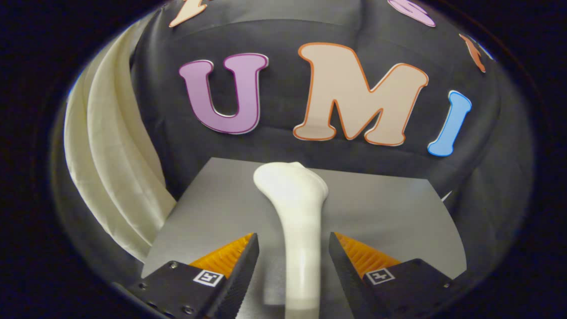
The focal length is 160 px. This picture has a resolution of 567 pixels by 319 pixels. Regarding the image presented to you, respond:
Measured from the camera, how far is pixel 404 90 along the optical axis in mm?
287

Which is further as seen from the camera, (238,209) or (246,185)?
(246,185)

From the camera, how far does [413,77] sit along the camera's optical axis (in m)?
0.255

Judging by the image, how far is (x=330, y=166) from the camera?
472 mm

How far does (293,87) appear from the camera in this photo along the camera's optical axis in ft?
1.121

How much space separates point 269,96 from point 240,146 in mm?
190

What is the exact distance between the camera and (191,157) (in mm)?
514

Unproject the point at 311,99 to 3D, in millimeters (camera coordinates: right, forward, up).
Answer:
(62, 354, 163)

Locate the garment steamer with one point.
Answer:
[296,234]

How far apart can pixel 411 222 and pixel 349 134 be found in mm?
294

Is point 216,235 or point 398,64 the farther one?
point 398,64

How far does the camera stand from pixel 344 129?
39.0cm

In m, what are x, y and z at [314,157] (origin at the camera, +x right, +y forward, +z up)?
(0.090, 0.460, 0.007)

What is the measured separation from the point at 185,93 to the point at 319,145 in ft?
1.417

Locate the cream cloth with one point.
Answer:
[108, 169]

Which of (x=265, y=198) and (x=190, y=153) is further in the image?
(x=190, y=153)

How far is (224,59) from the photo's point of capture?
30.6 centimetres

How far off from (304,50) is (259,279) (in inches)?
19.01

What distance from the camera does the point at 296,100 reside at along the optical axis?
362 mm
